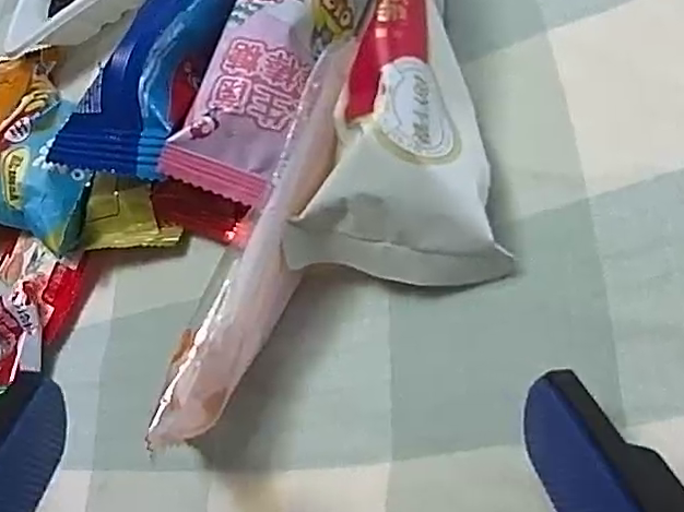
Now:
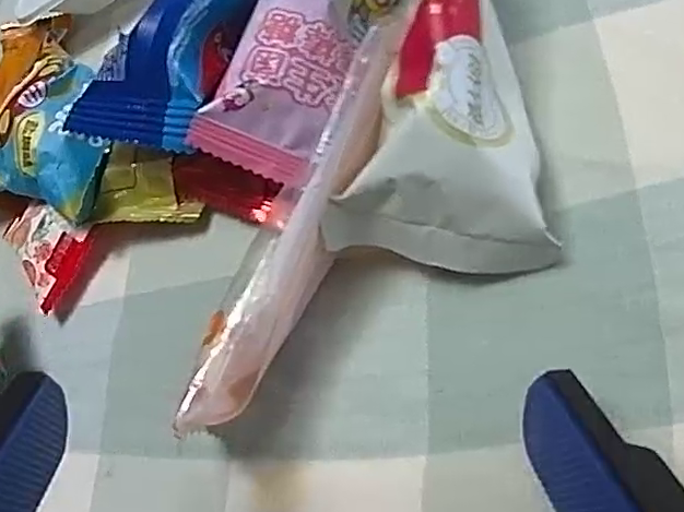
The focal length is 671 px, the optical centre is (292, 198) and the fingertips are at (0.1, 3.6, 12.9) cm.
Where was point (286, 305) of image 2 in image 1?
[252, 322]
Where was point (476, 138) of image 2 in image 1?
[422, 156]
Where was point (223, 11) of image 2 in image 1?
[191, 42]
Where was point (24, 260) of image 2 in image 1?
[18, 291]
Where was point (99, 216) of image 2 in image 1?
[87, 244]
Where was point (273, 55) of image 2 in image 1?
[237, 83]
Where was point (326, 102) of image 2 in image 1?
[287, 126]
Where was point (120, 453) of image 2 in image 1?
[111, 469]
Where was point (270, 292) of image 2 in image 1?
[233, 310]
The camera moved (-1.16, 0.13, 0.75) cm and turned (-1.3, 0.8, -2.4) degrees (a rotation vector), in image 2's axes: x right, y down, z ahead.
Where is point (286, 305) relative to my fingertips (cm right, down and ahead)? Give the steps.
Same point in image 1: (252, 322)
Lens distortion: small
Corrected for the turn = (252, 322) rotated by (1.3, -0.8, 2.4) degrees = (238, 304)
Parallax in x = 238 - 286 = -48 px
Pixels from centre = 238 - 292 = -54 px
Depth = (focal length * move right - pixels from centre * move ahead) / parallax = (671 * (-1.16) - (-54) * 0.75) / (-48) = (-778.36 - (-40.5)) / (-48) = -737.86 / (-48) = 15.4 cm
Right of the camera = (x - centre x) * depth / focal length = (286 - 292) * 15.4 / 671 = -0.1 cm
Down from the camera = (y - centre y) * depth / focal length = (305 - 198) * 15.4 / 671 = 2.5 cm
From the fingertips = (right, down, depth) - fingertips = (-0.1, 2.5, 15.4) - (0.1, 3.6, 12.9) = (-0.2, -1.1, 2.5) cm
If I closed now, would that point be between the fingertips? no
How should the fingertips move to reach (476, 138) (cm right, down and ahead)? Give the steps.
Same point in image 1: (422, 156)
Lens distortion: small
Corrected for the turn = (422, 156) rotated by (1.3, -0.8, 2.4) degrees = (414, 146)
Parallax in x = 414 - 476 = -62 px
Pixels from centre = 414 - 292 = 122 px
Depth = (focal length * move right - pixels from centre * move ahead) / parallax = (671 * (-1.16) - 122 * 0.75) / (-62) = (-778.36 - 91.5) / (-62) = -869.86 / (-62) = 14.0 cm
Right of the camera ≈ 4.0 cm
Down from the camera ≈ -1.3 cm
From the fingertips = (right, down, depth) - fingertips = (4.0, -1.3, 14.0) - (0.1, 3.6, 12.9) = (3.9, -4.9, 1.1) cm
If I closed now, would that point be between the fingertips? no
